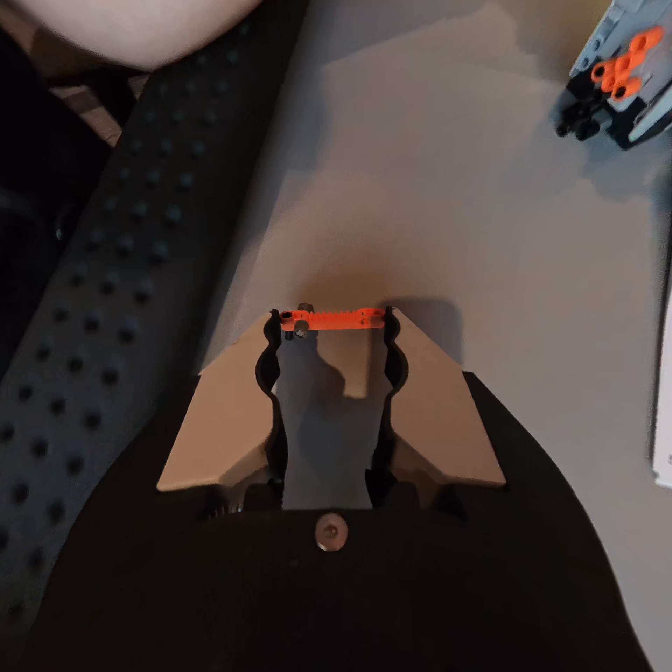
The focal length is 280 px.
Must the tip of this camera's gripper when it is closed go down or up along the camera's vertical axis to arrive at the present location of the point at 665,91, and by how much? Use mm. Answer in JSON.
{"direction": "up", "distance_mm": 104}

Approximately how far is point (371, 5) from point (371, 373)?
269 millimetres

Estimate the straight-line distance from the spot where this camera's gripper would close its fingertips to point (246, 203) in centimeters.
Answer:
9.6

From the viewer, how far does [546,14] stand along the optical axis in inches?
7.57

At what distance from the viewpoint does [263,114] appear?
0.580 ft

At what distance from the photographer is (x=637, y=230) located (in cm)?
15.7

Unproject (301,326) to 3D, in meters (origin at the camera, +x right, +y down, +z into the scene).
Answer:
(-0.018, -0.005, 0.142)

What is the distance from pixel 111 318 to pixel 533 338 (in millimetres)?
225

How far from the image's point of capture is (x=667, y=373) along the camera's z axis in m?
0.140

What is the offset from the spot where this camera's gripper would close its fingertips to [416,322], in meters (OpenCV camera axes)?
(0.047, 0.006, 0.005)

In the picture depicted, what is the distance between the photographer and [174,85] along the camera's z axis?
0.593 ft

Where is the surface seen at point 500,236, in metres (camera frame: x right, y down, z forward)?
(0.095, -0.058, 0.163)

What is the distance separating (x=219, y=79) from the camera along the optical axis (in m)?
0.177

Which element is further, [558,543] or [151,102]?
[151,102]

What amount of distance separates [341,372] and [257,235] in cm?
10.1

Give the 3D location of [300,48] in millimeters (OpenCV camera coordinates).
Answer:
(-26, -209, 205)

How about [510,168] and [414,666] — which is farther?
[510,168]

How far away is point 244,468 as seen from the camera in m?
0.066

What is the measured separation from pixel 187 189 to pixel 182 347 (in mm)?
93

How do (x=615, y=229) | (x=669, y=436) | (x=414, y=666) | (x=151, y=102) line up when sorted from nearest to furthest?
1. (x=414, y=666)
2. (x=669, y=436)
3. (x=615, y=229)
4. (x=151, y=102)

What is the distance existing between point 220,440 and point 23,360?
0.525ft

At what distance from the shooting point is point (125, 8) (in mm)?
147

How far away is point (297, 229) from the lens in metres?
0.176

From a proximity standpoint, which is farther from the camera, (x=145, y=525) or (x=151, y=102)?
(x=151, y=102)

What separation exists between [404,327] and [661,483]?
0.472 ft

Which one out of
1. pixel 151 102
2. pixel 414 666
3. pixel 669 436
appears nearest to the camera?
pixel 414 666

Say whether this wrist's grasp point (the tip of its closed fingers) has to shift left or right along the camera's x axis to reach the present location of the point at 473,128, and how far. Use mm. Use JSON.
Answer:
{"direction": "right", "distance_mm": 89}
